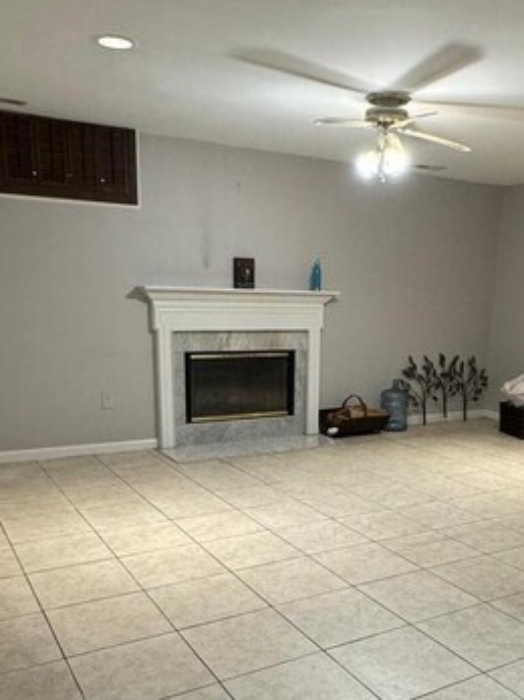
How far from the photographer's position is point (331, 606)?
111 inches

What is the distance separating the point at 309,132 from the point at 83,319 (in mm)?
2156

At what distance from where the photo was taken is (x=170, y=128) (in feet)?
17.6

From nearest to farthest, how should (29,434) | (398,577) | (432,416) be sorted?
(398,577), (29,434), (432,416)

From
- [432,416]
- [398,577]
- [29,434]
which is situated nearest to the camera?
[398,577]

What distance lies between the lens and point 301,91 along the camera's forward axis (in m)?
4.10

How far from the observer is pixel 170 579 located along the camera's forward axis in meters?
3.15

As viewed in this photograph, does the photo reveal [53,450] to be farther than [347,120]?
Yes

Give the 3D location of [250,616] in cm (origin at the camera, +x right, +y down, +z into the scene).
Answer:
(-4, 115, 275)

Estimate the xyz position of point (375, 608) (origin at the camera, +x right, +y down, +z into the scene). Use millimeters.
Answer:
(506, 1146, 2795)

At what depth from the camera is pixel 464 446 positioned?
592 cm

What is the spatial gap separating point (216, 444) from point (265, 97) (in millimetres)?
2770

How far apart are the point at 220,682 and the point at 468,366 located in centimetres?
548

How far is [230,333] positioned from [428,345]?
7.26ft

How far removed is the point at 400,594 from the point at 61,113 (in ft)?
12.9

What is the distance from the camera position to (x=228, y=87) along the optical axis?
4.14 metres

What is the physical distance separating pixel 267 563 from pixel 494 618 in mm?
1162

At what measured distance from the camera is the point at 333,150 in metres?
5.77

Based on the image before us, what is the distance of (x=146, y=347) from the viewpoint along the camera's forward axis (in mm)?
5642

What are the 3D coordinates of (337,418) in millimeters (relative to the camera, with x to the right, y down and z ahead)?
(715, 676, 6103)

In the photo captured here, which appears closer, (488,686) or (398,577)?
(488,686)

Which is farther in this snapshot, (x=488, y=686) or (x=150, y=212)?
(x=150, y=212)

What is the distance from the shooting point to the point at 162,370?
5612 mm
